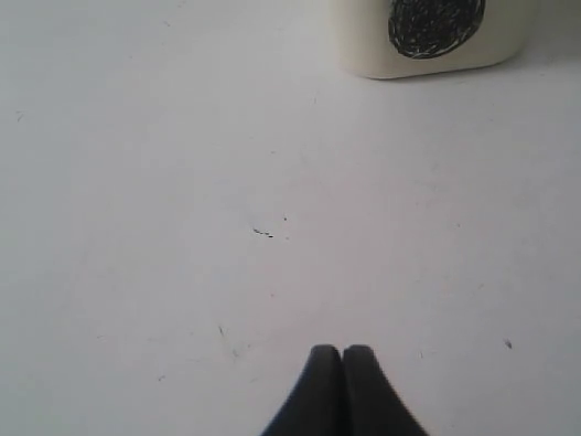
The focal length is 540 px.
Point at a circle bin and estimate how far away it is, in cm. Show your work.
Position in the image: (434, 33)
Endpoints: (336, 39), (525, 39)
Size in pixels = 525 − 336 = 189 px
Real size ≈ 12.3 cm
Depth = focal length × real size ÷ size in pixels = 540 × 12.3 ÷ 189 = 35.1 cm
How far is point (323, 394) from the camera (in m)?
0.093
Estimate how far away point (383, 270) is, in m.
0.295
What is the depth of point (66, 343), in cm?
28.4
